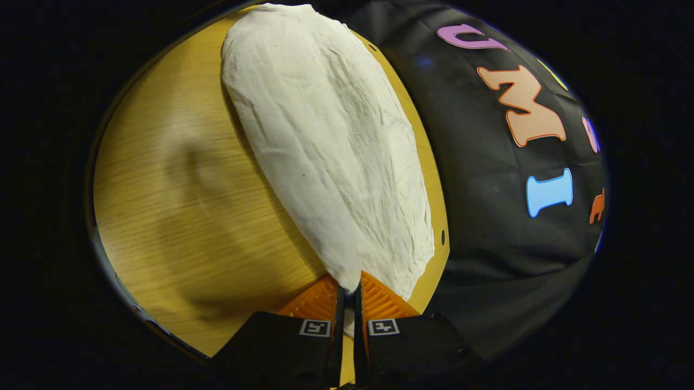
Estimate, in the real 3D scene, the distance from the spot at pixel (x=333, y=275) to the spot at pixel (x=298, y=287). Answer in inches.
I get 1.0in.
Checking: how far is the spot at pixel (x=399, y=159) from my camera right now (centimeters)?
24.7cm or so.
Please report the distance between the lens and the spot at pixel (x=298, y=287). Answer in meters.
Approximately 0.099m.
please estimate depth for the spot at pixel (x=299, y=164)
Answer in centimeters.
10.4cm from the camera.
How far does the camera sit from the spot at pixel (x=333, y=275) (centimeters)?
Depth: 10.9cm.
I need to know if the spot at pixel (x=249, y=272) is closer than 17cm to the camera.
yes
